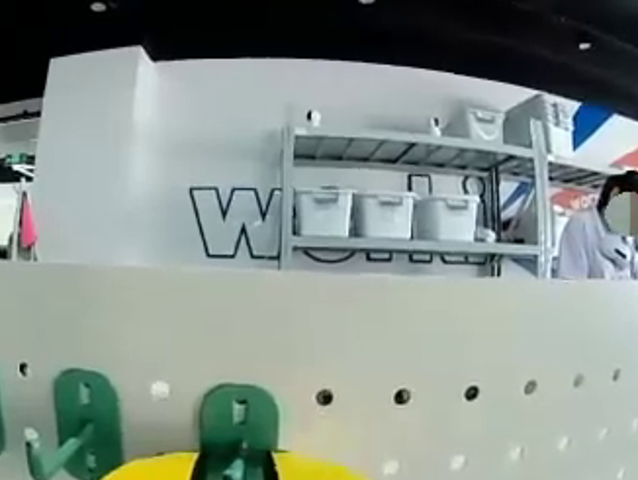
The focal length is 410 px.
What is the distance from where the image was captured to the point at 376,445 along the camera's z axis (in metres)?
0.124

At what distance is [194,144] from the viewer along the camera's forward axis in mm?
2605

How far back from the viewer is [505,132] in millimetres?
2554

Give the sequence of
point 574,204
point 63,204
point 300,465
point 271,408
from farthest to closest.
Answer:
point 574,204
point 63,204
point 271,408
point 300,465

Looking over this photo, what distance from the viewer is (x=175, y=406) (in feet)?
0.382

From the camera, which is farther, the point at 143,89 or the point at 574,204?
the point at 574,204

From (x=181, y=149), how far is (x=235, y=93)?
544 mm

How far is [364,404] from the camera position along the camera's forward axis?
12.4cm

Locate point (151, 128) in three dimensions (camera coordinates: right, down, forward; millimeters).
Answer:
(-1096, -769, 2557)

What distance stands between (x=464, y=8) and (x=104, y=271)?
9.143ft

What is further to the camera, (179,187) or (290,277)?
(179,187)

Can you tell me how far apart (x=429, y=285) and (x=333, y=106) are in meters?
2.758

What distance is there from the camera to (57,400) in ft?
0.365

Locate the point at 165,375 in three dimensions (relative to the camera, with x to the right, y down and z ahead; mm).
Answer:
(-46, 42, 117)

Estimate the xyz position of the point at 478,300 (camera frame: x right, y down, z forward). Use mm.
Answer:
(54, 19, 130)

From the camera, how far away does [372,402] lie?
0.407 feet

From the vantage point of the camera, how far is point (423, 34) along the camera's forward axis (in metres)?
2.528

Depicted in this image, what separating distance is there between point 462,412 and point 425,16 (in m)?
2.756

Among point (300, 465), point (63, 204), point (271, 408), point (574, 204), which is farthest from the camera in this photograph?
point (574, 204)

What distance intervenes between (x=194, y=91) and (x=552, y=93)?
9.619 feet

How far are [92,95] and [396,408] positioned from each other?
2.852 meters

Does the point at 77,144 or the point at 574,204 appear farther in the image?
the point at 574,204

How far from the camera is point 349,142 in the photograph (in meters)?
2.282
